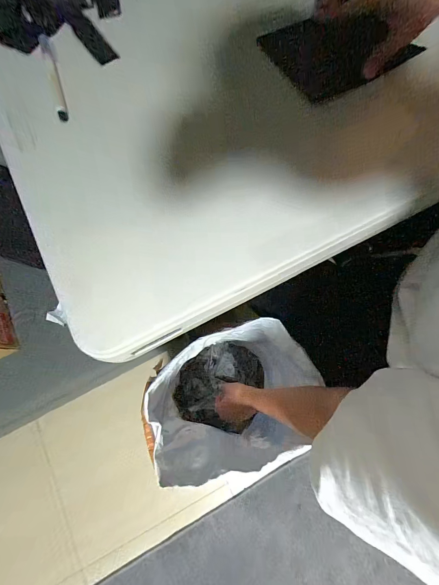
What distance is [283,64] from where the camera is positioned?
35.4cm

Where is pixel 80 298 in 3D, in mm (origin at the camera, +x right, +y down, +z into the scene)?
(-143, 6, 270)

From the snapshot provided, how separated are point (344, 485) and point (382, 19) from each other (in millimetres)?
517

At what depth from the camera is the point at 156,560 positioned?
2.685 ft

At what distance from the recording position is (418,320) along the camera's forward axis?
0.306m

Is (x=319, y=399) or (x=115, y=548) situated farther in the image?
(x=115, y=548)

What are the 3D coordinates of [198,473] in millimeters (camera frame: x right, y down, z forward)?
(-34, 291, 423)

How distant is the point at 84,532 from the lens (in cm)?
83.5

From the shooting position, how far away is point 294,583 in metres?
0.805

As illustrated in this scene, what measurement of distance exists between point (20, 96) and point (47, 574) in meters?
1.244

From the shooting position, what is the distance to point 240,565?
0.809 meters

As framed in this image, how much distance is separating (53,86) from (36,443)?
1.027 meters

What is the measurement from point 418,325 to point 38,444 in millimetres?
1120

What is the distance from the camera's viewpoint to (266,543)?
2.686 ft

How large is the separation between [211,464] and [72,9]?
692mm

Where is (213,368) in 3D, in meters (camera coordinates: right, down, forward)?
(-0.021, 0.251, 0.866)

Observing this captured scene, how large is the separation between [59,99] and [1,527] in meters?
1.158

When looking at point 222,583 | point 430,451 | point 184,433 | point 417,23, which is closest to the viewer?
point 430,451

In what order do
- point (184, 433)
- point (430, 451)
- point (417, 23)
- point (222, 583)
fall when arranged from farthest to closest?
point (222, 583) → point (184, 433) → point (417, 23) → point (430, 451)

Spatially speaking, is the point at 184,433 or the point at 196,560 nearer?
the point at 184,433

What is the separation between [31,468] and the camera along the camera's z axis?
2.822 ft

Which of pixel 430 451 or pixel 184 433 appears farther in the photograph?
pixel 184 433

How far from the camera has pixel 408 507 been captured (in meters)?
0.169
